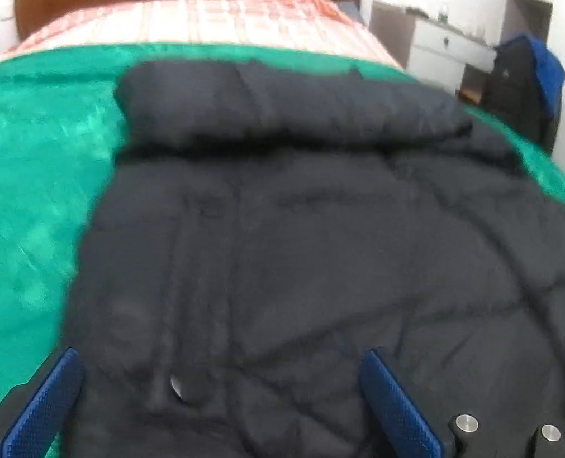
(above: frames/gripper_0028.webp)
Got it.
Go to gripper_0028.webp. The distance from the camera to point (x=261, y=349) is 13.8 cm.
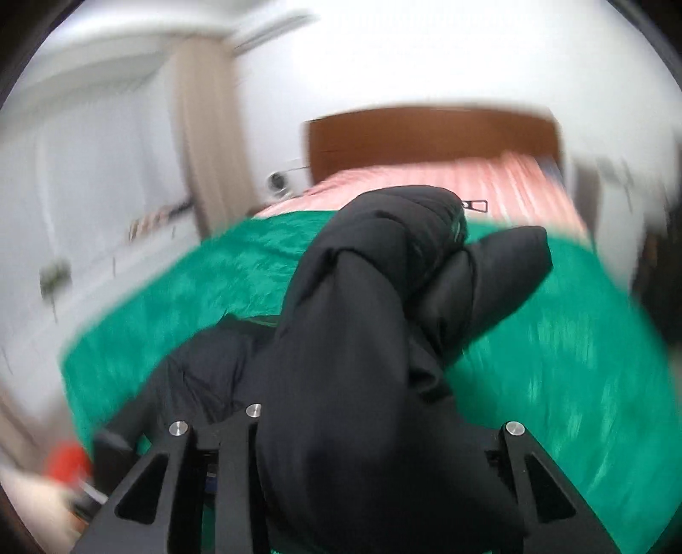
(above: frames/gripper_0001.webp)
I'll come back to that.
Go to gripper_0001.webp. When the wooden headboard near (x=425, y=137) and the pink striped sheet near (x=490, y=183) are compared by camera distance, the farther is the wooden headboard.
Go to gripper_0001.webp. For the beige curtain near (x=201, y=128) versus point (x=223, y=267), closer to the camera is point (x=223, y=267).
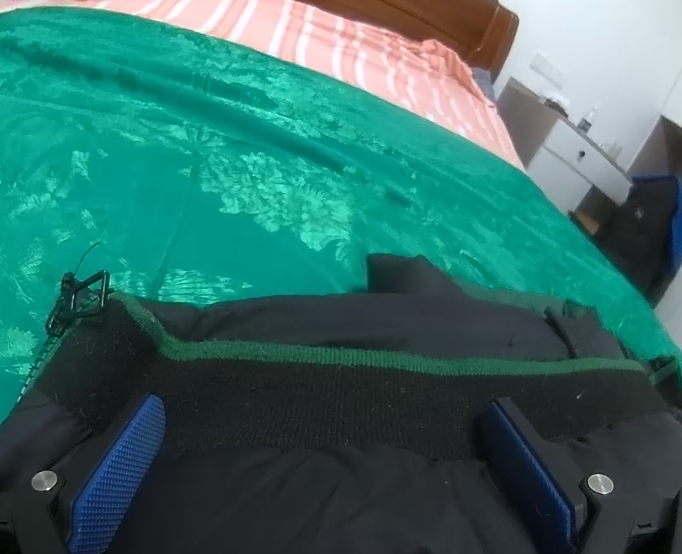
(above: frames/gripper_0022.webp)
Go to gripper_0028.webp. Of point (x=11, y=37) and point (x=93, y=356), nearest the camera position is point (x=93, y=356).
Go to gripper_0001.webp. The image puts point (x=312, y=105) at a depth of 158.0 cm.
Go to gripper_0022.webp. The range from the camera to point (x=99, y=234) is 17.3 cm.
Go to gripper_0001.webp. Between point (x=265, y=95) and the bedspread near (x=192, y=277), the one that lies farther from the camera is point (x=265, y=95).
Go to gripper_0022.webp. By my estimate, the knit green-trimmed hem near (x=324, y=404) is 11.7 cm from the camera.
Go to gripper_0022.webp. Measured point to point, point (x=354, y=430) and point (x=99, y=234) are 15.9 cm apart.
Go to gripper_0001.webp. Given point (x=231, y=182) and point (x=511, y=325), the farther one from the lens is point (x=231, y=182).
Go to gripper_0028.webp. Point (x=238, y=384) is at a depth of 12.6 cm.
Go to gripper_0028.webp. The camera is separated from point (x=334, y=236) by 21.1 cm.
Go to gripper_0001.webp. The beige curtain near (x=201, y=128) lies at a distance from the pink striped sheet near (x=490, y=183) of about 206.6 cm.
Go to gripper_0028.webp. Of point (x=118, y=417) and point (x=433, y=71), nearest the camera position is point (x=118, y=417).
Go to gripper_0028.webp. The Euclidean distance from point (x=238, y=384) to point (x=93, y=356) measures 6.2 cm.
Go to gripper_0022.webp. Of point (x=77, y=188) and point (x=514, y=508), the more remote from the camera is point (x=77, y=188).
